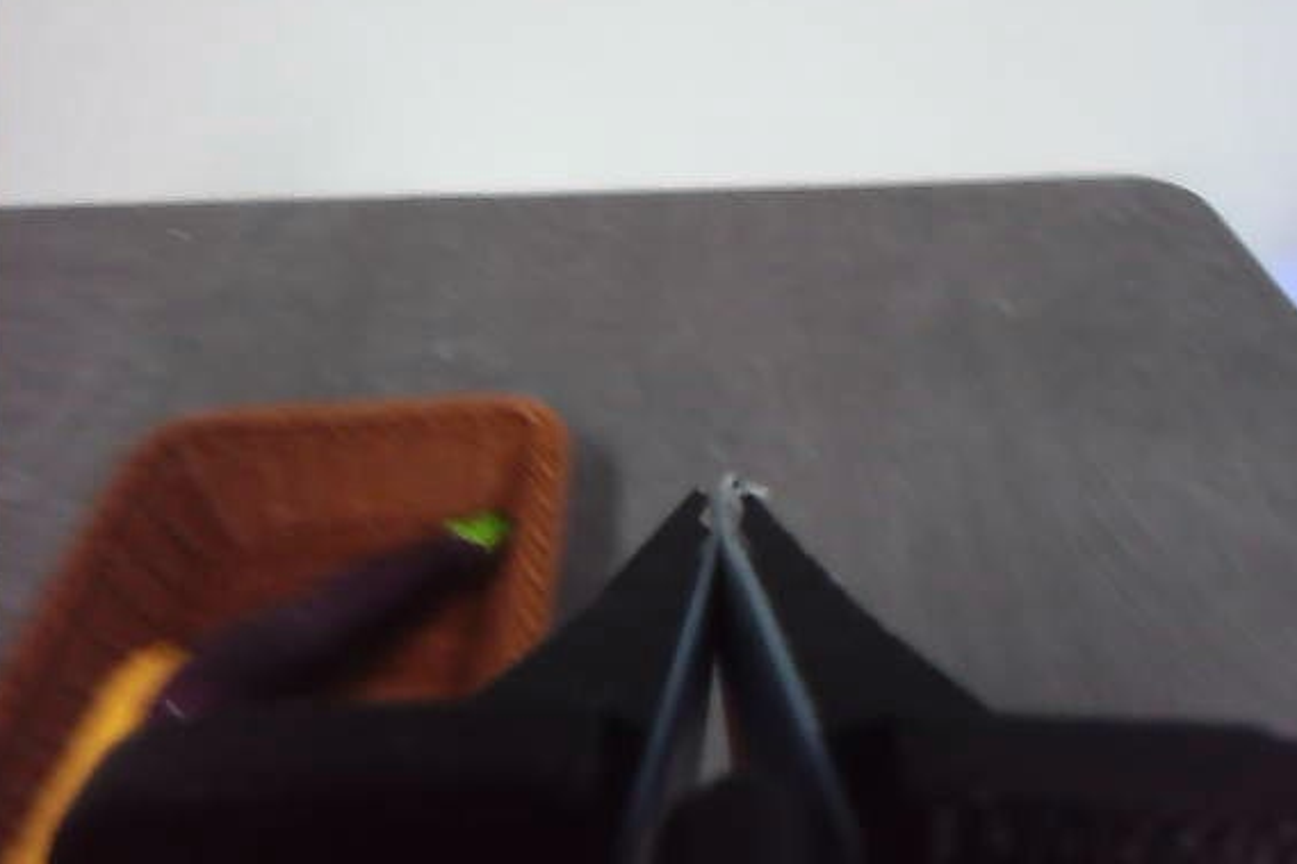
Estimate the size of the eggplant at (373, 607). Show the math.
Physical span ≈ 15.5 cm
Opposite edges: (149, 716), (502, 546)
Apparent span = √((502 − 149)² + (716 − 546)²) = 392 px
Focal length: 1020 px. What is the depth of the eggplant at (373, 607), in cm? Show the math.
Distance from the camera = focal length × physical span ÷ apparent span = 1020 × 15.5 ÷ 392 = 40.3 cm
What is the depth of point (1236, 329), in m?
0.65
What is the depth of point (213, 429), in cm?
46.9
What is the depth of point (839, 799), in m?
0.07
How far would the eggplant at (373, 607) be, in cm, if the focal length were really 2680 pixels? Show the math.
Distance from the camera = focal length × physical span ÷ apparent span = 2680 × 15.5 ÷ 392 = 106.0 cm
